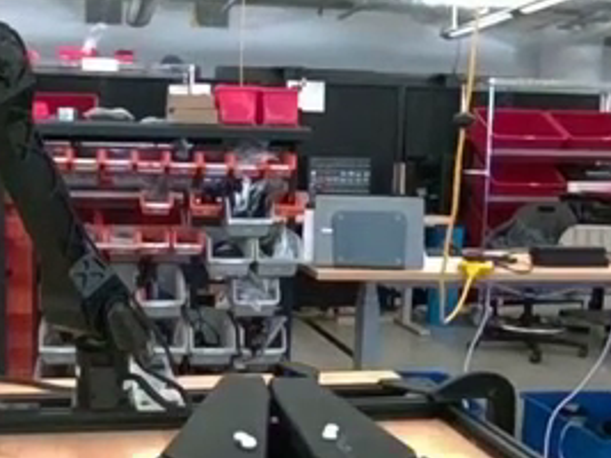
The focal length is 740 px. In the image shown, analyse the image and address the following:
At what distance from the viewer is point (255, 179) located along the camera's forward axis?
227.9cm

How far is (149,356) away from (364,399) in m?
0.232

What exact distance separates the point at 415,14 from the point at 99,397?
4.779 m

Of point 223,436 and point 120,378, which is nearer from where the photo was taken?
point 223,436

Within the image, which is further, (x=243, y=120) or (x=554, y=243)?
(x=554, y=243)

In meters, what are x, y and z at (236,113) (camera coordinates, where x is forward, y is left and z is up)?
(2.349, 0.226, 0.362)

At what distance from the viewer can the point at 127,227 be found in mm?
2185

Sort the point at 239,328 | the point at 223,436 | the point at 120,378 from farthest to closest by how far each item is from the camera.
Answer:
the point at 239,328 → the point at 120,378 → the point at 223,436

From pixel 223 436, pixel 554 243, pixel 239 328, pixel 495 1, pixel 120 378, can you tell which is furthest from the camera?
pixel 495 1

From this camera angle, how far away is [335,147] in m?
3.758

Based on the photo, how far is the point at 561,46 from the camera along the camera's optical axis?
537.6 centimetres

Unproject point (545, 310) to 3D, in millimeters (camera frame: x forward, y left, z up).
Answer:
(4240, -1273, -448)

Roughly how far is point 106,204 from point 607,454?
5.509ft

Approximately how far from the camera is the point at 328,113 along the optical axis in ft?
12.314

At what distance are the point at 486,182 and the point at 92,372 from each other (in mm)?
2979

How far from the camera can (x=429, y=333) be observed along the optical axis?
3.863 m

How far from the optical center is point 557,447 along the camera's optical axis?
245.8 centimetres

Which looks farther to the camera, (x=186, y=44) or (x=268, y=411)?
(x=186, y=44)

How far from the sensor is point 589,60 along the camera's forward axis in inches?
213.03

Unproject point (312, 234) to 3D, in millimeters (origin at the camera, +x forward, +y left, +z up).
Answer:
(2369, -10, -20)

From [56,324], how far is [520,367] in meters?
3.187

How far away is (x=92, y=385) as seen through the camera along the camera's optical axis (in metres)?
0.712

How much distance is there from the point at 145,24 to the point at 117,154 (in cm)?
280.6
